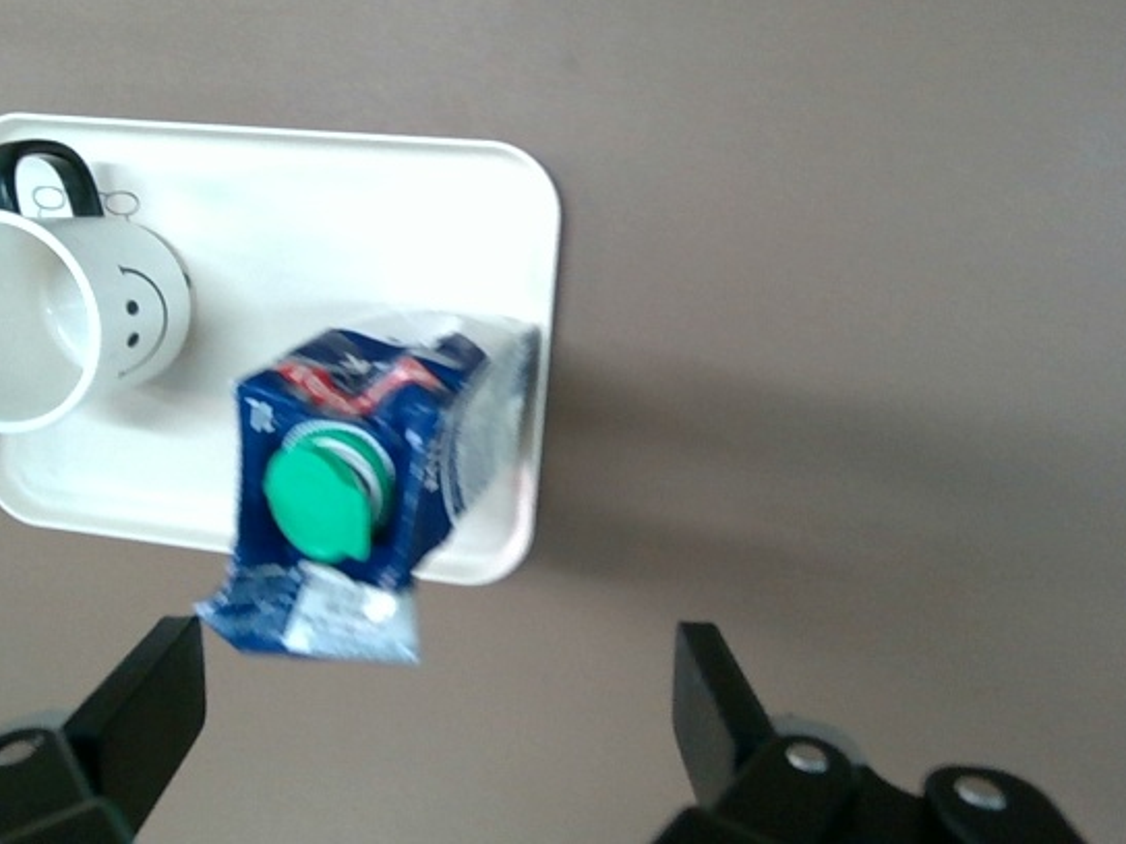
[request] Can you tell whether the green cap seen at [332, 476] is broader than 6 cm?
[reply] no
